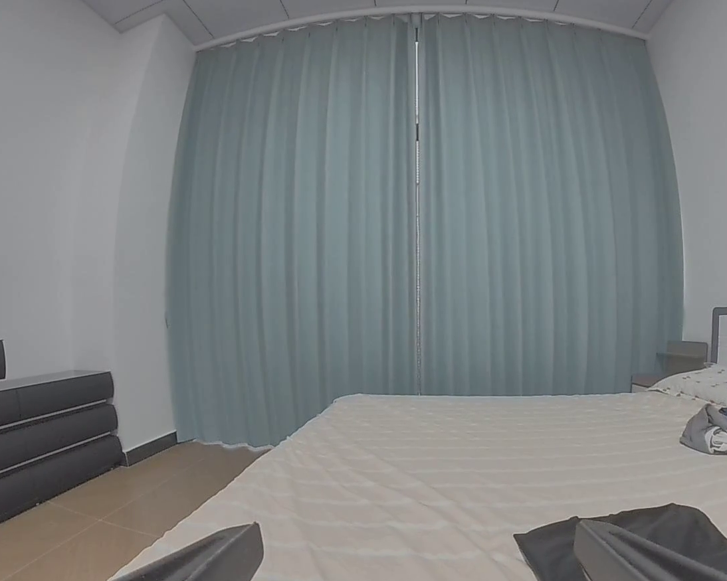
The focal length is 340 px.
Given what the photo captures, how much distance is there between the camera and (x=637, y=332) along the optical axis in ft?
5.360

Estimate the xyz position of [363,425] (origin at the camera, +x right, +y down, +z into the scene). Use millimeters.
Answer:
(-8, 429, 1053)

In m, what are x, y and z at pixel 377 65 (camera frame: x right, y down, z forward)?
(0.048, -1.446, 2.076)

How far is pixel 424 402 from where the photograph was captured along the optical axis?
138.6 cm

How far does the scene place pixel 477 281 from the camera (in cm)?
182.7

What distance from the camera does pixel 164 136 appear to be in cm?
214.4

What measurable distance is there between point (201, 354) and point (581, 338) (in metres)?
2.282

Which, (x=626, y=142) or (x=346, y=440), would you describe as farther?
(x=626, y=142)

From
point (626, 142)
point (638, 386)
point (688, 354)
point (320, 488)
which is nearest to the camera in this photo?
point (320, 488)

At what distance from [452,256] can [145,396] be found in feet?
6.478

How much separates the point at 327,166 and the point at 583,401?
6.047 ft

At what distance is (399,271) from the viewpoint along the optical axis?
1.908 m

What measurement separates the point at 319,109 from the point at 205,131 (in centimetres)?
80.8

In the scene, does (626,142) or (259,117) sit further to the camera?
(259,117)

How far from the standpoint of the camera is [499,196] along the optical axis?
1852mm

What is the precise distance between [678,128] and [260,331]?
2.896m

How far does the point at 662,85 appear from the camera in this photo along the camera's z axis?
1686mm

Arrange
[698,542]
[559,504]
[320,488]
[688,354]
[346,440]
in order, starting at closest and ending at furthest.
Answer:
[698,542] → [559,504] → [320,488] → [346,440] → [688,354]

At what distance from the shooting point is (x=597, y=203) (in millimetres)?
1742

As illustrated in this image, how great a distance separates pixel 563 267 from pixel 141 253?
2456 mm

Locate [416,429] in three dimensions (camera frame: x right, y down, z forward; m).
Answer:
(0.155, 0.421, 0.980)

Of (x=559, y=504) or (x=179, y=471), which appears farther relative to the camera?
(x=179, y=471)

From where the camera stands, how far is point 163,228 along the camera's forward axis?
214.9cm
